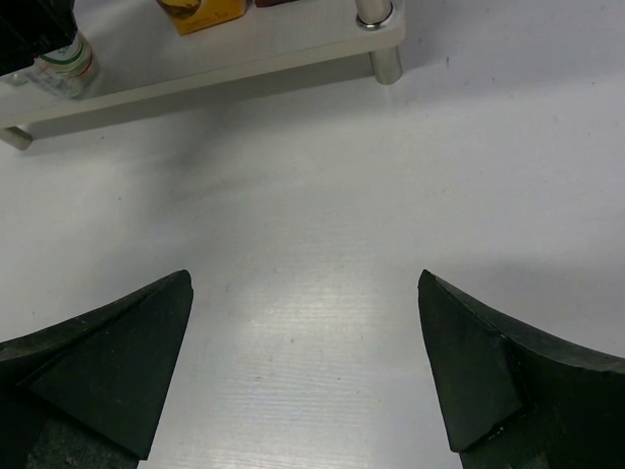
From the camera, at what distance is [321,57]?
1.032ft

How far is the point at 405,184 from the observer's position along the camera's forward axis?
12.41 inches

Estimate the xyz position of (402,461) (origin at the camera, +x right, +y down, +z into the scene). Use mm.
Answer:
(58, 146, 254)

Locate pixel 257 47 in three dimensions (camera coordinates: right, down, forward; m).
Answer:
(-0.045, -0.155, 0.327)

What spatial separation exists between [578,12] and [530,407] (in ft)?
1.212

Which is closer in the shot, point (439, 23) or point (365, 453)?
point (365, 453)

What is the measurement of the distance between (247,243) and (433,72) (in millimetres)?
218

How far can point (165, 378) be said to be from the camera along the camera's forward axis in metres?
0.126

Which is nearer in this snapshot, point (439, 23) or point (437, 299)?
point (437, 299)

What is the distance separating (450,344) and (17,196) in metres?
0.537

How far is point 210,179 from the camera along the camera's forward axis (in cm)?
38.3

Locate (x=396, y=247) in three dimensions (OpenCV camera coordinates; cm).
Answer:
(6.4, 1.0, 30.1)

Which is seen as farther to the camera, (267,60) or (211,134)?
(211,134)

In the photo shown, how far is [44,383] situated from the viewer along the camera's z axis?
7.3cm

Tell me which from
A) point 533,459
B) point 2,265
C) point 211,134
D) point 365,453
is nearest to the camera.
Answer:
point 533,459

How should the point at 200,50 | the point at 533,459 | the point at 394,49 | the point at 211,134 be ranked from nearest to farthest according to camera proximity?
the point at 533,459 → the point at 394,49 → the point at 200,50 → the point at 211,134

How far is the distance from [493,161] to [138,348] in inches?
10.97

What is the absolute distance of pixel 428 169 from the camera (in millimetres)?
313

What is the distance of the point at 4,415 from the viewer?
0.064 meters

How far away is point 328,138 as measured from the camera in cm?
35.4

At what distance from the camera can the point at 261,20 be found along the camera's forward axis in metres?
0.336

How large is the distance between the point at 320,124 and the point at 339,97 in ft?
0.101

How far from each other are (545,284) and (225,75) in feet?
0.973
